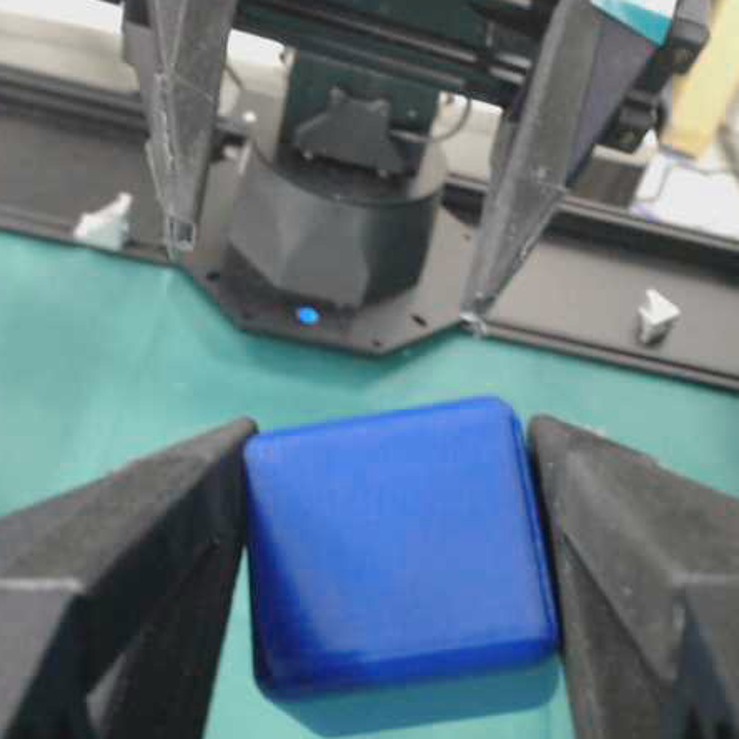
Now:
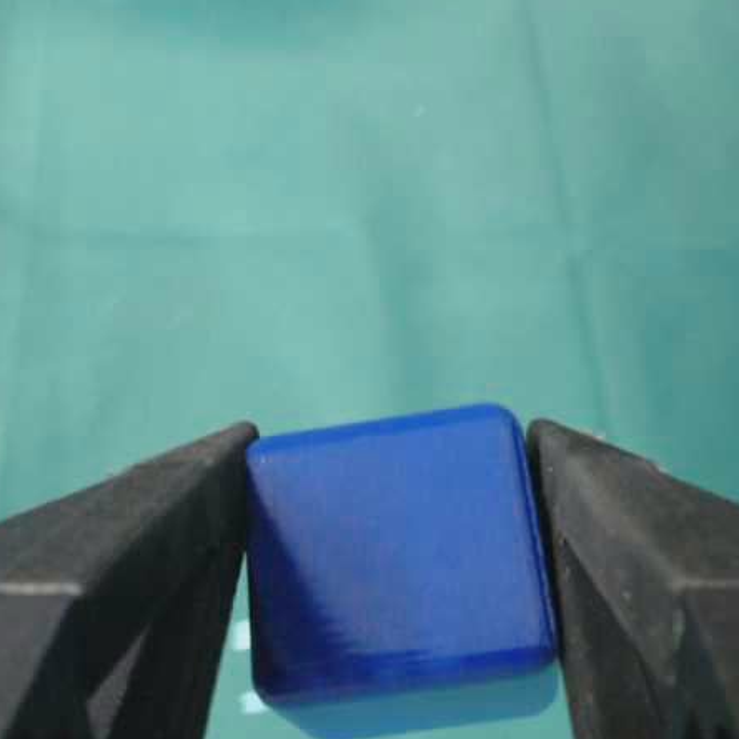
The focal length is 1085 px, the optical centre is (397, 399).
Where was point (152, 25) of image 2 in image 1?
hidden
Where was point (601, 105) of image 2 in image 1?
hidden
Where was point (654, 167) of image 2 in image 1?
hidden
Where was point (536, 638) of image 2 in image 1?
moved
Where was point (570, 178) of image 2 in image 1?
hidden
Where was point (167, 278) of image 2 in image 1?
hidden
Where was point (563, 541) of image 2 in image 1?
on the gripper
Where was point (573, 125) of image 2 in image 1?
hidden
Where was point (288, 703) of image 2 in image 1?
moved
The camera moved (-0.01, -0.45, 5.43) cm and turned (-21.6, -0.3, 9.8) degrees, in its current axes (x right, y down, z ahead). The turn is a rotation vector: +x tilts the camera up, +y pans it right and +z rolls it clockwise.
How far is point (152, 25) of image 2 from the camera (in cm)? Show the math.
Match in image 1: hidden, so can't triangulate
Depth: about 48.5 cm
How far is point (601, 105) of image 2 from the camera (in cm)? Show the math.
Match in image 1: hidden, so can't triangulate
Depth: about 50.5 cm
